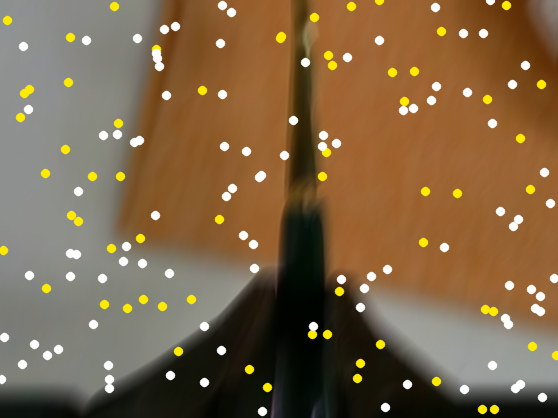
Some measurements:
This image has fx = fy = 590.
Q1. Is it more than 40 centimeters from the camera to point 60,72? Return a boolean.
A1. False

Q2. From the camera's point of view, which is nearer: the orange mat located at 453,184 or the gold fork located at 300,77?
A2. gold fork

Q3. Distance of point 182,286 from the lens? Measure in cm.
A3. 25

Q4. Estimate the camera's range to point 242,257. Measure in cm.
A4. 22

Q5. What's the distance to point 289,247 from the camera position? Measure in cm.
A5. 14

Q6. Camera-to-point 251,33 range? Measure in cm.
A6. 22

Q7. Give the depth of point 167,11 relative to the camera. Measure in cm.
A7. 23

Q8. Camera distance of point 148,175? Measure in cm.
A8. 21

